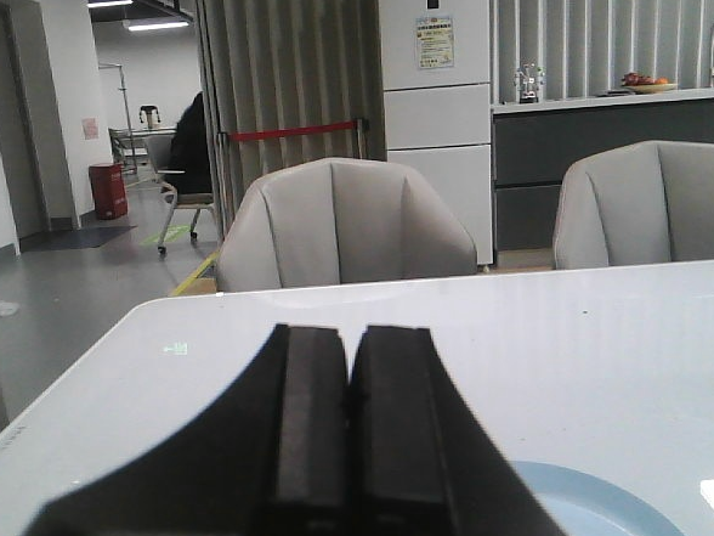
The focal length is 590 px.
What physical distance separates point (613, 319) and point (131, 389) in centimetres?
56.0

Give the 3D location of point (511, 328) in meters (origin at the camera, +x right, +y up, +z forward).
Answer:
(0.185, -0.072, 0.720)

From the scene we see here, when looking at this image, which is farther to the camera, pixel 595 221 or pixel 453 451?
pixel 595 221

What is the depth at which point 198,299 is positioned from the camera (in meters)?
0.915

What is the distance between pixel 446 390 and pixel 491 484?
21mm

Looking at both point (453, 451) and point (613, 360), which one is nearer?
point (453, 451)

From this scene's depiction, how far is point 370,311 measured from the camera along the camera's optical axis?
0.810 m

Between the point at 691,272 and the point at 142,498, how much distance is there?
956 millimetres

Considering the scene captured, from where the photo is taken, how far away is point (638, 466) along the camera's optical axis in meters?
0.456

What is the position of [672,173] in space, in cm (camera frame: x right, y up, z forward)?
(59.0, 17.8, 111.9)

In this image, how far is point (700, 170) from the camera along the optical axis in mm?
1099

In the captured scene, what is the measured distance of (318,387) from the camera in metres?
0.098

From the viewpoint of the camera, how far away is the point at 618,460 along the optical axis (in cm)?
46.4

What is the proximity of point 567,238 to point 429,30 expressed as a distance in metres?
2.540

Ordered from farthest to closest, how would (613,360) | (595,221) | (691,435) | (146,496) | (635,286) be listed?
1. (595,221)
2. (635,286)
3. (613,360)
4. (691,435)
5. (146,496)

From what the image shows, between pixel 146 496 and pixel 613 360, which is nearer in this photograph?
pixel 146 496

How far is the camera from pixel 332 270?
122.4 cm

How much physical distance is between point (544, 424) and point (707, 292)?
0.424m

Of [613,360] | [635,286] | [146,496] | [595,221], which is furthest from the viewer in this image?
[595,221]

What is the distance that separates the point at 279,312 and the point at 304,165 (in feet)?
1.636

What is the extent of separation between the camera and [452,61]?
3279 mm

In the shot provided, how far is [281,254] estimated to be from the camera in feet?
3.872

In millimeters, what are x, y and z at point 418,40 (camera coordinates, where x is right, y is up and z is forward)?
(341, 1263, 3260)
